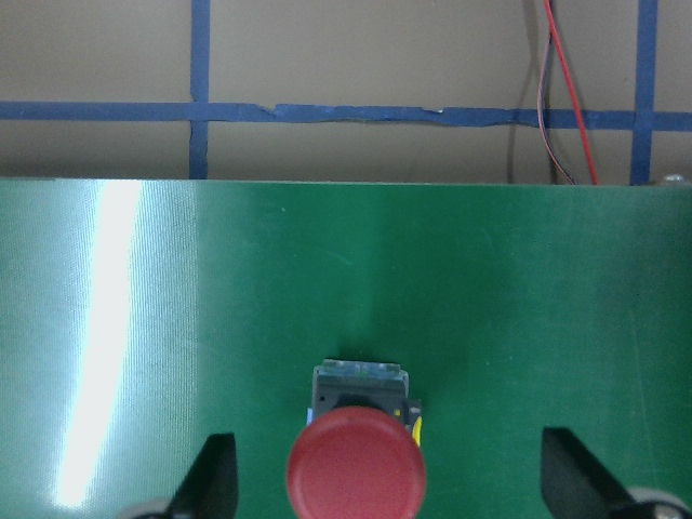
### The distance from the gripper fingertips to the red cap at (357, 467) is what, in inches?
0.5

